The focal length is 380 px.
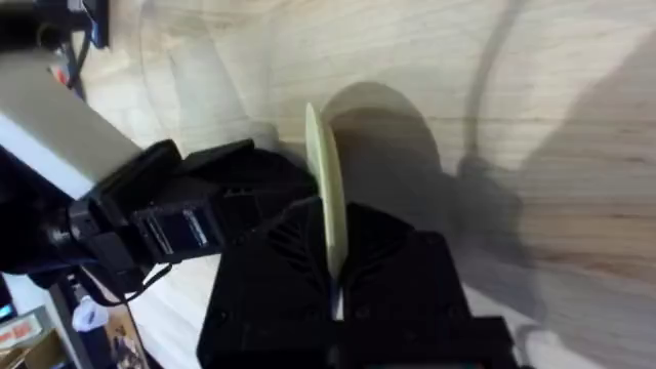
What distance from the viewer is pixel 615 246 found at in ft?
0.47

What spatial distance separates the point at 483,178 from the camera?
170 mm

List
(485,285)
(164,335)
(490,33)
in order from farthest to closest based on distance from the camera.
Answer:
(164,335) > (485,285) > (490,33)

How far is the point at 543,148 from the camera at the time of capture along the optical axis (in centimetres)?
14.9

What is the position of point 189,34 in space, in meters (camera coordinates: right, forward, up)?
(-0.117, 0.306, 0.118)

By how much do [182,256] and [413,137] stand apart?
0.481ft

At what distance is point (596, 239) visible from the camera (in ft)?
0.48

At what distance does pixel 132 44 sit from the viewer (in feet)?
1.28

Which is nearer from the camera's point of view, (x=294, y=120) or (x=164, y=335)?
(x=294, y=120)

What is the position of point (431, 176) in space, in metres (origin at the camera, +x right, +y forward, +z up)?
(0.050, 0.189, 0.001)

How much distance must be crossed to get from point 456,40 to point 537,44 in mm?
32

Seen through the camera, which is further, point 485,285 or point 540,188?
point 485,285

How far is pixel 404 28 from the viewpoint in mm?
174

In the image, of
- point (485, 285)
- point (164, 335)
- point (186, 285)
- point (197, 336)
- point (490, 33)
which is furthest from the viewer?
point (164, 335)

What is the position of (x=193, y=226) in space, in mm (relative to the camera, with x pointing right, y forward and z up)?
(-77, 208, -26)

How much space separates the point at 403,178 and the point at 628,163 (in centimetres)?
9.7

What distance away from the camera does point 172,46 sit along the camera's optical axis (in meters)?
0.33

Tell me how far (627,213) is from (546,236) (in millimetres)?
30

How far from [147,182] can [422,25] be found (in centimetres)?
18.2

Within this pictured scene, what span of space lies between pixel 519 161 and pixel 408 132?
0.05m

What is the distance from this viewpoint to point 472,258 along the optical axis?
188mm

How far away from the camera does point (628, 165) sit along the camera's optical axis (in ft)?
0.43

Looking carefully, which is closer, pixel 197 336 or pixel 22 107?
pixel 22 107
